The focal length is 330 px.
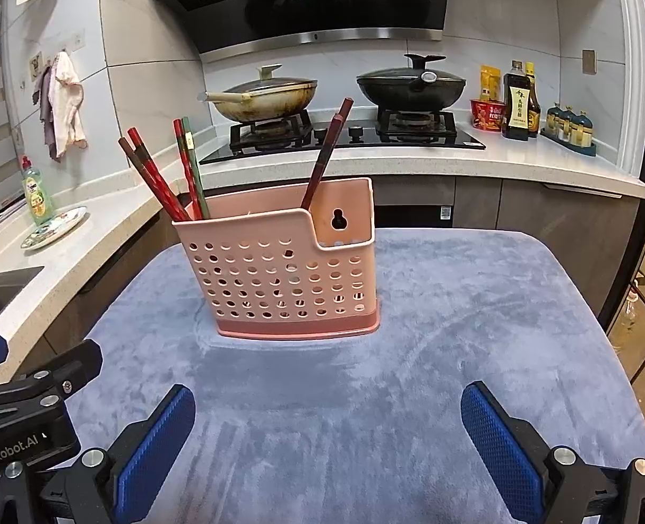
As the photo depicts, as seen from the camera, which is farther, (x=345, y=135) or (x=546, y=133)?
(x=546, y=133)

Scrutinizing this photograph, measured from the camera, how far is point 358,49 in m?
1.036

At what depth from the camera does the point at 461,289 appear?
0.374m

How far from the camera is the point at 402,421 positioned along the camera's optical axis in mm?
240

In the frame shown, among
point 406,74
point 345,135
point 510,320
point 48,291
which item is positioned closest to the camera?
point 510,320

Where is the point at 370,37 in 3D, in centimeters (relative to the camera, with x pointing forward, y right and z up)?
(96.5, 16.3, 80.5)

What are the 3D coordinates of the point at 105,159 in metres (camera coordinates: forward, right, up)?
(0.743, -0.600, 0.303)

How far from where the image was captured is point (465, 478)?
0.187 m

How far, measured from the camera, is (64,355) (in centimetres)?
10.8

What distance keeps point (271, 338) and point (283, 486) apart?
0.165 m

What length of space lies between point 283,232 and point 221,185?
0.552 meters

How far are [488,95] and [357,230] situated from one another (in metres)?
1.084

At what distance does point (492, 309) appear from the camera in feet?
1.101

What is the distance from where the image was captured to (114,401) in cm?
28.5

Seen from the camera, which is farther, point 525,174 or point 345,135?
point 345,135

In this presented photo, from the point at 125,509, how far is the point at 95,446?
0.292m

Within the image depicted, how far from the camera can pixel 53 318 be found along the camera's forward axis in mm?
378

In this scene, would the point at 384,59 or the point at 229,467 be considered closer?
the point at 229,467

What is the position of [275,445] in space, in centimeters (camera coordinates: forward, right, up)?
(23.6, -3.9, -14.8)

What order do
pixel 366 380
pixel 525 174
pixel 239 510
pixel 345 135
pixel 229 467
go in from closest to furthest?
pixel 239 510 → pixel 229 467 → pixel 366 380 → pixel 525 174 → pixel 345 135

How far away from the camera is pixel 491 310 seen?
1.102 feet

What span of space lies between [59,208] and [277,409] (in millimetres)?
1045

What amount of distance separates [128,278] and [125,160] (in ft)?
1.221
